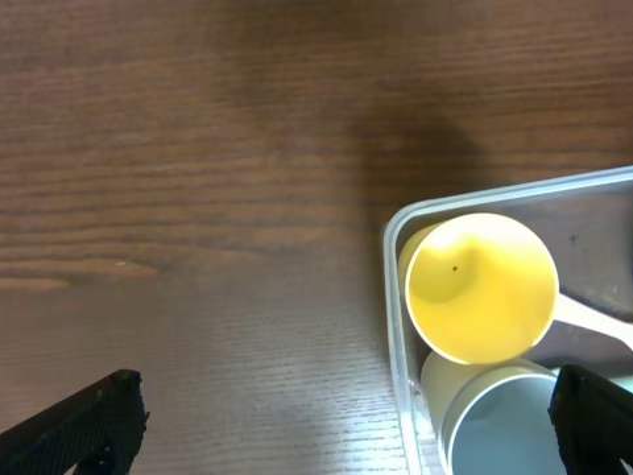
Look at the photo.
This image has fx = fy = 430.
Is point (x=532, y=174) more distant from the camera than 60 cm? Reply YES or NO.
NO.
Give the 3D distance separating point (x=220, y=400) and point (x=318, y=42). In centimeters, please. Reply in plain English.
The distance of point (x=220, y=400) from point (x=318, y=42) is about 25.5 cm.
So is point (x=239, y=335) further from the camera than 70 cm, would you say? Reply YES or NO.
NO.
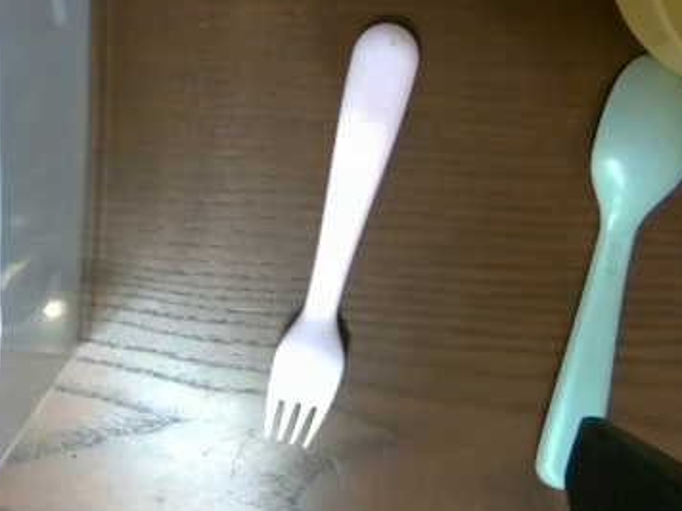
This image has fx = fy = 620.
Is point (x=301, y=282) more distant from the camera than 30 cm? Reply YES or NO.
NO.
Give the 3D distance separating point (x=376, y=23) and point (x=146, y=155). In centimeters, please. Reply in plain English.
The distance of point (x=376, y=23) from point (x=146, y=155) is about 9.1 cm.
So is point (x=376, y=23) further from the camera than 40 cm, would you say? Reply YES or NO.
NO.
